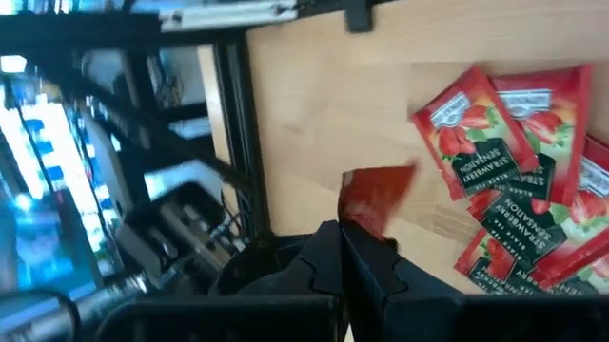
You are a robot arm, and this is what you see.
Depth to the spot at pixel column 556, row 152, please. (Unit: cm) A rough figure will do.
17
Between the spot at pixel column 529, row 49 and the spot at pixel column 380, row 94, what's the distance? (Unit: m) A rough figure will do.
0.11
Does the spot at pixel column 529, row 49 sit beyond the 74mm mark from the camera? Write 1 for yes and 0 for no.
1
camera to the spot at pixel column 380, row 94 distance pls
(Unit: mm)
261
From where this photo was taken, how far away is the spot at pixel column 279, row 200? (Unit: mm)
456
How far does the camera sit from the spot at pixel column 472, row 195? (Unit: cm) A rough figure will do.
21
